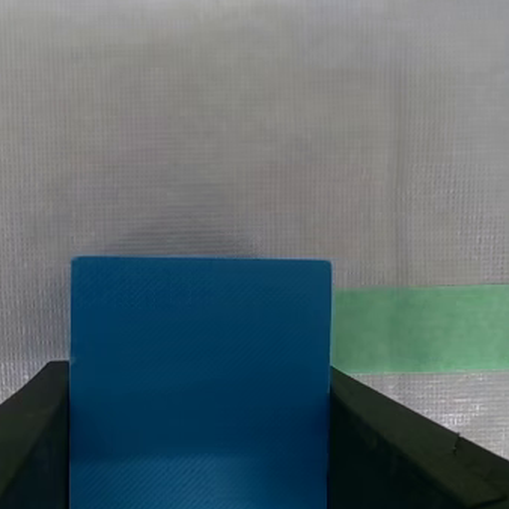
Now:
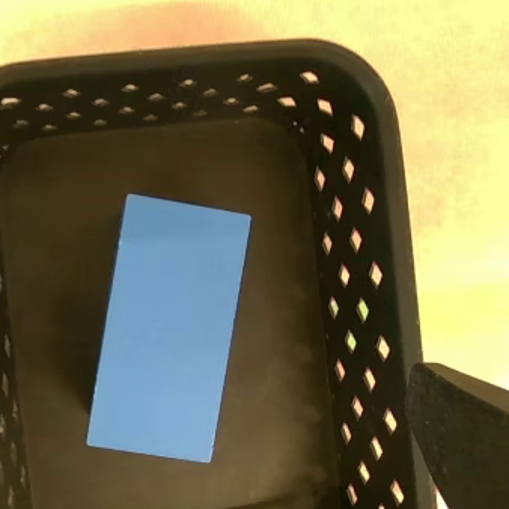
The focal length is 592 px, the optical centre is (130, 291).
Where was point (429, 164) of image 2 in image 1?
out of view
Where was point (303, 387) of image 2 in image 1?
out of view
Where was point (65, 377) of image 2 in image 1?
out of view
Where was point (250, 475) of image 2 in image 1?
out of view
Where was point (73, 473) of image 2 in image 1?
out of view
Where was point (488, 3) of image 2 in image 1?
out of view
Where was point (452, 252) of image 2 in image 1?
out of view
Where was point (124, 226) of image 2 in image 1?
out of view
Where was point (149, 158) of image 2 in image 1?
out of view
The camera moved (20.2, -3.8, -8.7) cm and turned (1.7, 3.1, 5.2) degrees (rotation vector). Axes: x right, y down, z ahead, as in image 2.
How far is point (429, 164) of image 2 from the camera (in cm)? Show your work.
Match in image 1: out of view, so can't triangulate
Estimated depth ≈ 23.6 cm
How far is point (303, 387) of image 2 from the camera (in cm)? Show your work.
Match in image 1: out of view, so can't triangulate
Estimated depth ≈ 23.2 cm
